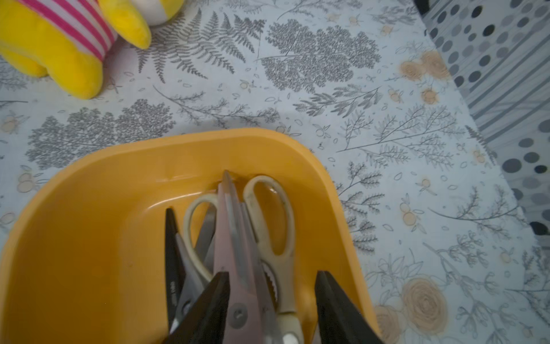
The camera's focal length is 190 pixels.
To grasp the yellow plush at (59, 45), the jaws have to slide left.
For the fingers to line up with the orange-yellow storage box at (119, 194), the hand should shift 98 millimetres left.
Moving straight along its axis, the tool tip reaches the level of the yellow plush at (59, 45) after 102 millimetres.
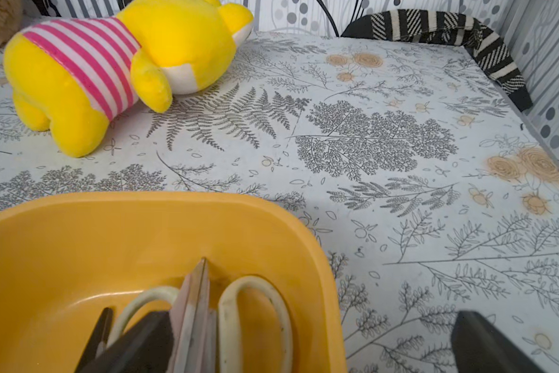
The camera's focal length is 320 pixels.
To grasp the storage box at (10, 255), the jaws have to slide left.
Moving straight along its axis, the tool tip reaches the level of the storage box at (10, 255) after 41 millimetres.
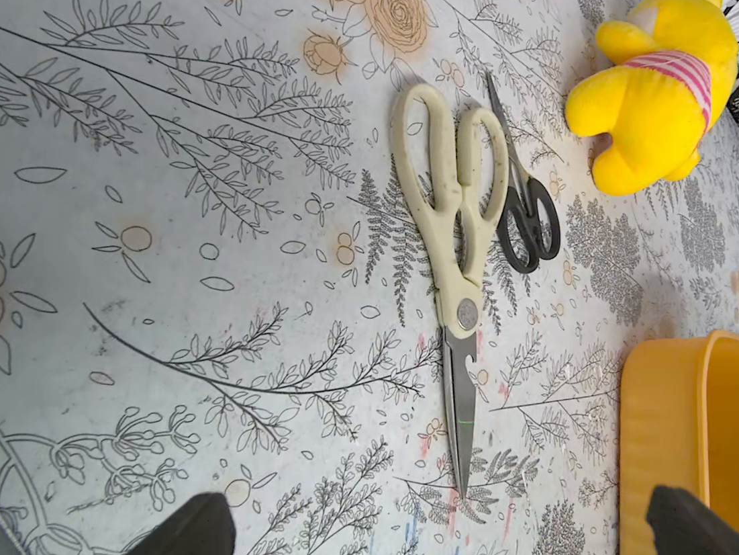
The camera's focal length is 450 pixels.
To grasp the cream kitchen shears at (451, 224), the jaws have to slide right.
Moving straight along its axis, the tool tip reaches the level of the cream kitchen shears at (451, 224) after 151 millimetres.
